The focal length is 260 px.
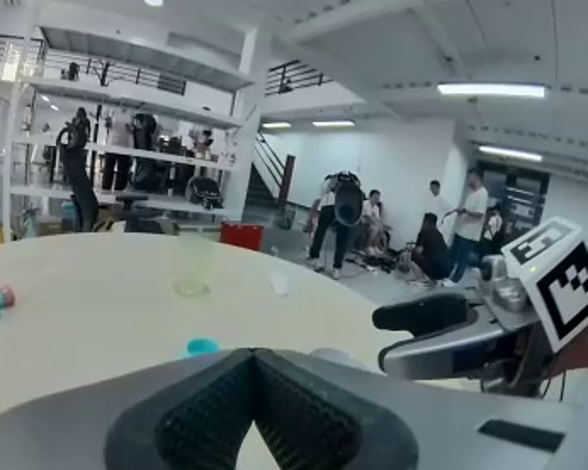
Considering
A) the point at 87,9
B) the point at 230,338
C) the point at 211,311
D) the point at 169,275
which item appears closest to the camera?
the point at 230,338

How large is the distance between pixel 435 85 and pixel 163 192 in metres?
4.119

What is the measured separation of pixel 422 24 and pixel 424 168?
2.826 metres

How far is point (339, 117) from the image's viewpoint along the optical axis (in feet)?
16.974

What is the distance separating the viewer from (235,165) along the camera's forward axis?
8.207ft

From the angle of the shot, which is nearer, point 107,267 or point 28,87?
point 107,267

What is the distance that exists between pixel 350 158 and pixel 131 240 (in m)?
5.174

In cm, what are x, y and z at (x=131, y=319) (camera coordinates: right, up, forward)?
(-24.9, -13.7, 34.0)

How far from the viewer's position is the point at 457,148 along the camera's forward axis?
4527 mm

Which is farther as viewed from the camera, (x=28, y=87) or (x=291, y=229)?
(x=291, y=229)

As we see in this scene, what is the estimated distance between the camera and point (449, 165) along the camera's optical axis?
4.420 metres

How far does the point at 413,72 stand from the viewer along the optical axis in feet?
10.411

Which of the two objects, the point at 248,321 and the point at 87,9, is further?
the point at 87,9

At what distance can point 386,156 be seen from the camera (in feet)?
16.428

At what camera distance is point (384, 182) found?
5.063 m

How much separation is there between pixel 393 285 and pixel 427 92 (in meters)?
2.925

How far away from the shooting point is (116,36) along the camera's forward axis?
128.8 cm

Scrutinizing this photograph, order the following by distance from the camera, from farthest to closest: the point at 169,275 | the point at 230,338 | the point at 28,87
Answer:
the point at 28,87 > the point at 169,275 > the point at 230,338

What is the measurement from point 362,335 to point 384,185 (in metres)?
5.034

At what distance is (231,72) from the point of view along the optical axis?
1971 millimetres

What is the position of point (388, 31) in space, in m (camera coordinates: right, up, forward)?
(1.139, 2.240, 2.388)

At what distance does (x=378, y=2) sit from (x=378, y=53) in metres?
1.173

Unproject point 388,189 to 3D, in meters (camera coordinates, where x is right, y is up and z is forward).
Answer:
(1.886, 0.896, 5.037)
